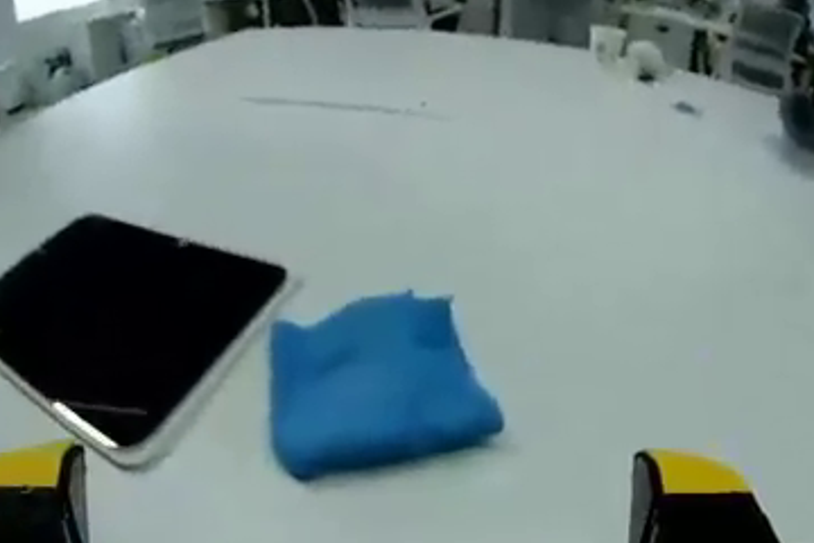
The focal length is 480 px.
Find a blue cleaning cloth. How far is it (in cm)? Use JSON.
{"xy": [371, 388], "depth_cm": 20.4}
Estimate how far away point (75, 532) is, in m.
0.075
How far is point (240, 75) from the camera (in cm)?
77.8
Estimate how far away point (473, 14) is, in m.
2.560
